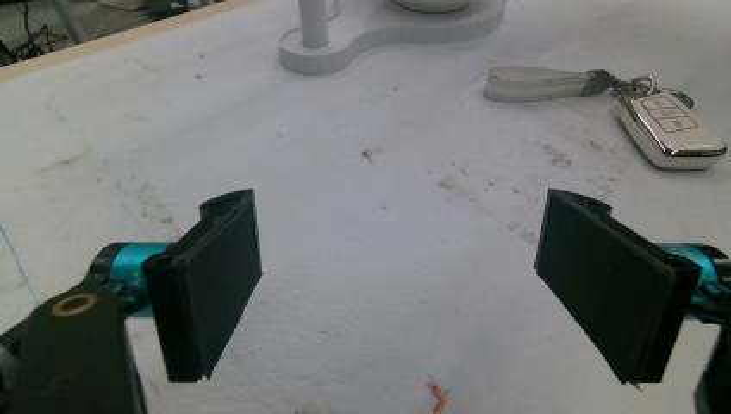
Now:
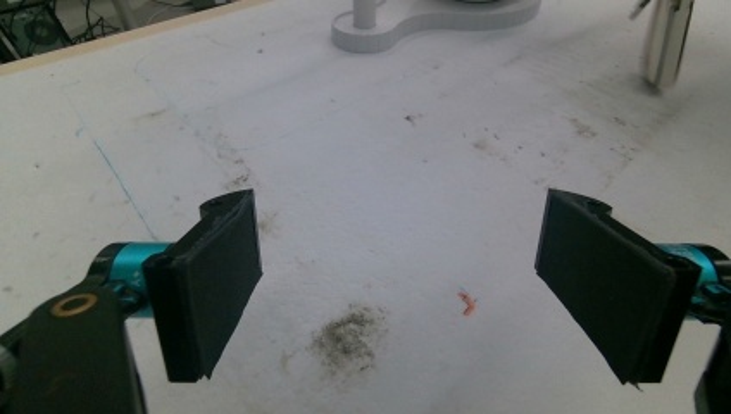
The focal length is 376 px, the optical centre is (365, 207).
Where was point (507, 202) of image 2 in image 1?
[479, 256]
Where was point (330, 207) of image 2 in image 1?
[274, 276]
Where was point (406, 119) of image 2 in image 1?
[362, 155]
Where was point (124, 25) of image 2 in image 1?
[71, 33]
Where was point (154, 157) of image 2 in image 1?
[62, 221]
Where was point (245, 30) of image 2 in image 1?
[182, 51]
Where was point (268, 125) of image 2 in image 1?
[203, 170]
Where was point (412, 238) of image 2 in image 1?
[372, 312]
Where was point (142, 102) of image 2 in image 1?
[53, 147]
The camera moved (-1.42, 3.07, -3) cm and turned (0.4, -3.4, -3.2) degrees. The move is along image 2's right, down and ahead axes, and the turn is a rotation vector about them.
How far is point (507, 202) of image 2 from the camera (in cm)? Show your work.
In image 1: (479, 256)
Lens distortion: small
Corrected for the turn = (479, 256) rotated by (-0.4, 3.4, 3.2) degrees = (501, 267)
Shift in y = 267 − 202 = 65 px
Pixels from centre = 267 − 207 = 60 px
Depth = (focal length × move down − pixels from centre × move ahead) / shift = (376 × 3.07 − 60 × (-3)) / 65 = (1154.32 − (-180)) / 65 = 1334.32 / 65 = 20.5 cm
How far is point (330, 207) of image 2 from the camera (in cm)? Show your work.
In image 1: (274, 276)
Lens distortion: small
Corrected for the turn = (274, 276) rotated by (-0.4, 3.4, 3.2) degrees = (293, 273)
Shift in y = 273 − 207 = 66 px
Pixels from centre = 273 − 207 = 66 px
Depth = (focal length × move down − pixels from centre × move ahead) / shift = (376 × 3.07 − 66 × (-3)) / 66 = (1154.32 − (-198)) / 66 = 1352.32 / 66 = 20.5 cm
